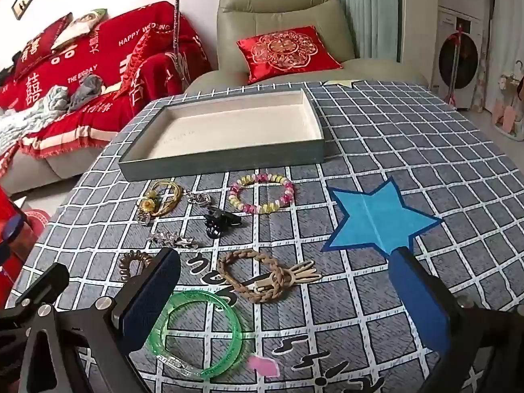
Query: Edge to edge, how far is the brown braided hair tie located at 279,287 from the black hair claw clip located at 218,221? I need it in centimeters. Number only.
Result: 2.9
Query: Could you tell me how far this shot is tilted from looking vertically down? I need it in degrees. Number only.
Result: 48
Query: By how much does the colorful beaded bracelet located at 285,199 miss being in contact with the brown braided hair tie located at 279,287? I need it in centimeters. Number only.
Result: 4.6
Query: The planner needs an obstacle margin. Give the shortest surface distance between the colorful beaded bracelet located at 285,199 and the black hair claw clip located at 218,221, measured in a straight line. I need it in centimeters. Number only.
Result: 1.5
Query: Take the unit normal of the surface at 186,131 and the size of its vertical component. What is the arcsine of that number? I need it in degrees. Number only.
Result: 90
